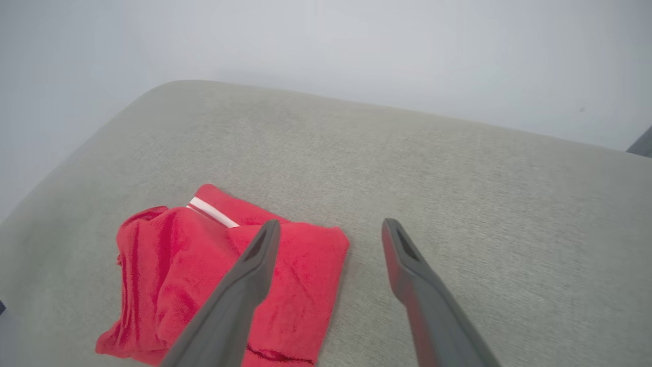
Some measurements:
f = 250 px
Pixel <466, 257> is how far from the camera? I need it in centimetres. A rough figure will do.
Pixel <466, 257> has a depth from the camera of 23 cm.
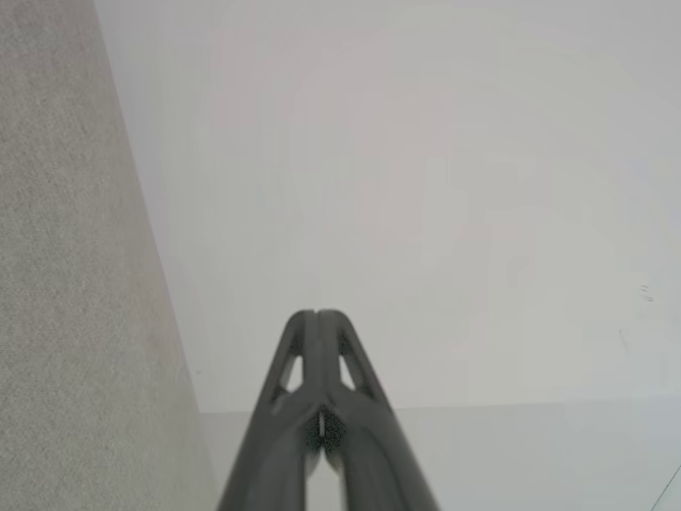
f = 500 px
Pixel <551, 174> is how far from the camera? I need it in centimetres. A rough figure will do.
Pixel <551, 174> has a depth from the camera of 55 cm.
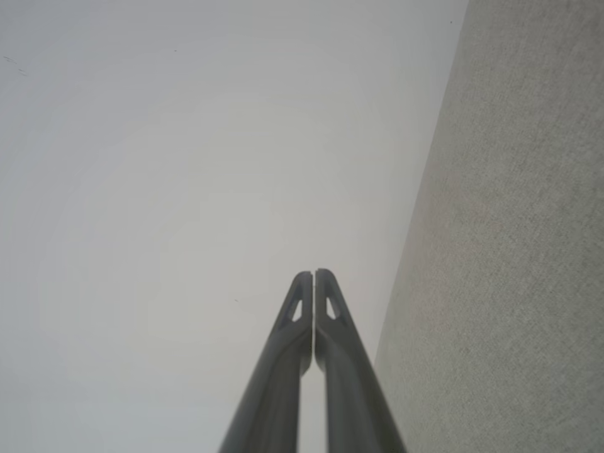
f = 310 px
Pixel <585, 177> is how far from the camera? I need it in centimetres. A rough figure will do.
Pixel <585, 177> has a depth from the camera of 15 cm.
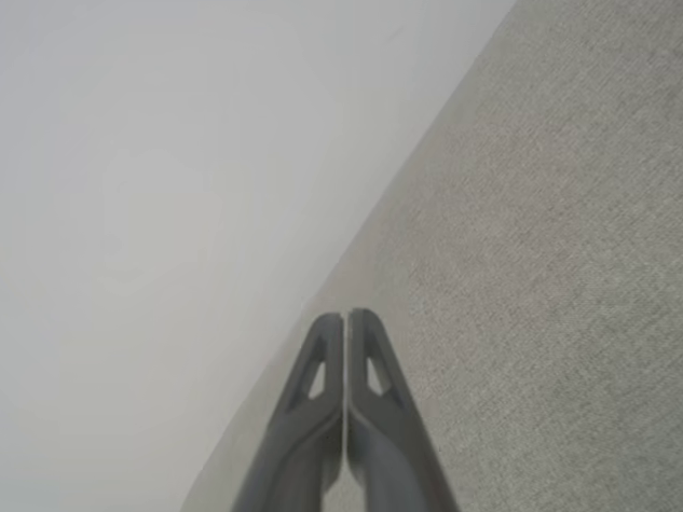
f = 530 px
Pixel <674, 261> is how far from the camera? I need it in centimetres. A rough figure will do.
Pixel <674, 261> has a depth from the camera of 17 cm.
